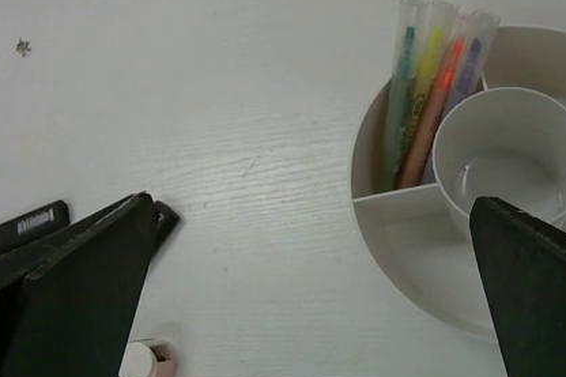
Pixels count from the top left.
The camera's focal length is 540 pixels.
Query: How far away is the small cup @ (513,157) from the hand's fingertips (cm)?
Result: 19.6 cm.
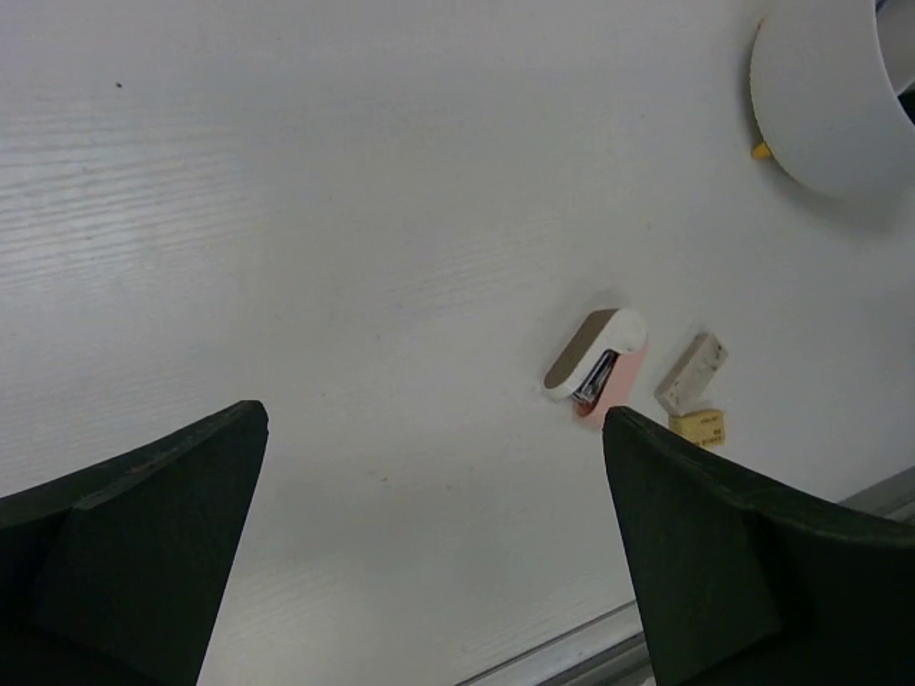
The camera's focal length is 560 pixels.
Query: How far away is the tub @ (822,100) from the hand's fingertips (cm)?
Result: 31.1 cm.
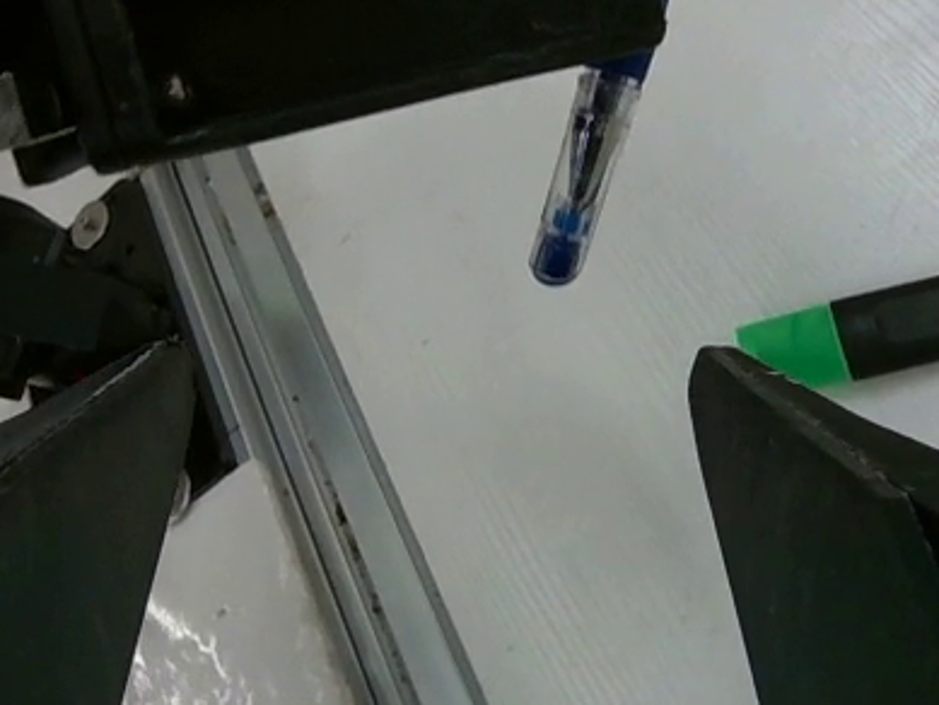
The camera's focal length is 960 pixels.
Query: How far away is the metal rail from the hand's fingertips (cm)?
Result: 28.8 cm.
